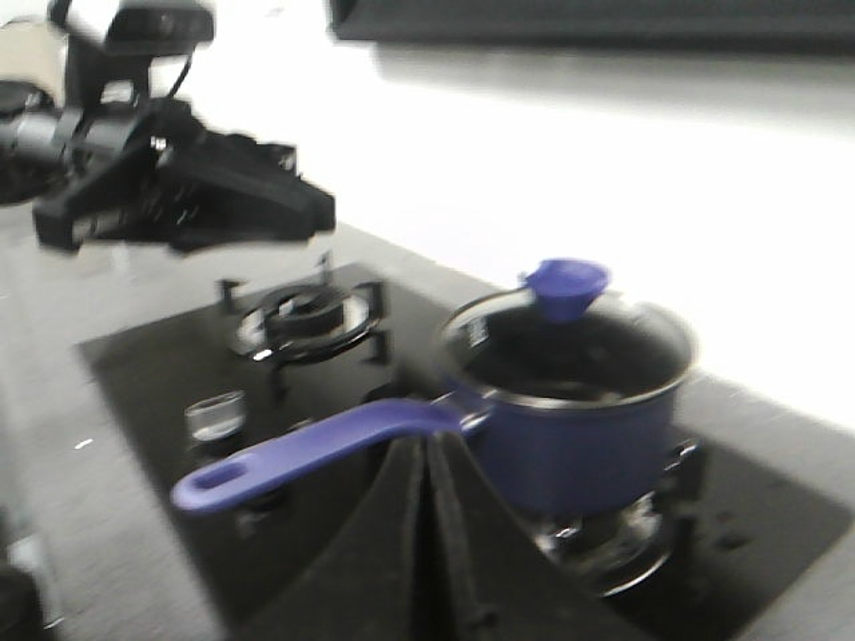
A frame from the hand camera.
width of the blue knob at pixel (565,286)? Reply in plain English. Answer: Something like 4.7 centimetres.
